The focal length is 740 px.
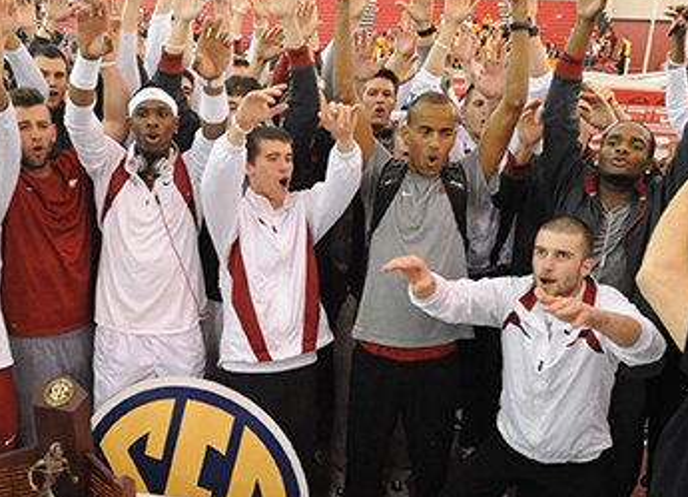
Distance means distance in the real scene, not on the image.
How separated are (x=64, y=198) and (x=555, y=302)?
185 cm

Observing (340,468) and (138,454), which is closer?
(138,454)

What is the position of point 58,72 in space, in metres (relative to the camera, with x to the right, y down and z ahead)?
(-1.47, -0.90, 3.68)

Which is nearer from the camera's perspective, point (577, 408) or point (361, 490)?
point (577, 408)

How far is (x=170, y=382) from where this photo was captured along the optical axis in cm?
206

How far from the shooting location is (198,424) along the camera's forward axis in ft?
6.78

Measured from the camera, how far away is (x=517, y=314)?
2526 millimetres

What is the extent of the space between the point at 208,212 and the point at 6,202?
0.75 meters

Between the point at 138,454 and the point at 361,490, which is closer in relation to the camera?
the point at 138,454

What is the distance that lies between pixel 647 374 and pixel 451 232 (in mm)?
823

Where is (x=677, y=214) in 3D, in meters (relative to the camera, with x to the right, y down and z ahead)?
(0.74, -0.08, 1.73)

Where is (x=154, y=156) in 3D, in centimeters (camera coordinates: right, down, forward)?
(-74, -36, 282)

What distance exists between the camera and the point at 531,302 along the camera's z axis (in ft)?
8.26

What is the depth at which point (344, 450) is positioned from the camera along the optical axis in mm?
3390

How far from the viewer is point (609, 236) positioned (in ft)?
9.57

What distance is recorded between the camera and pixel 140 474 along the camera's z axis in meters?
2.12

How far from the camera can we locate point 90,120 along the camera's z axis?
8.99ft

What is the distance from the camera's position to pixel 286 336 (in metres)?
2.70

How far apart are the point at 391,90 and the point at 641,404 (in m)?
1.94

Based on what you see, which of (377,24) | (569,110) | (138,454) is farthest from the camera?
(377,24)

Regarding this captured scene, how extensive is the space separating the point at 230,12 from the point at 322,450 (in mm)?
2439

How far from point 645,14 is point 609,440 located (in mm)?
20186

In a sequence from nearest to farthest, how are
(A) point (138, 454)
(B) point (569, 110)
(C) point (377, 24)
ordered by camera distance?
(A) point (138, 454) < (B) point (569, 110) < (C) point (377, 24)
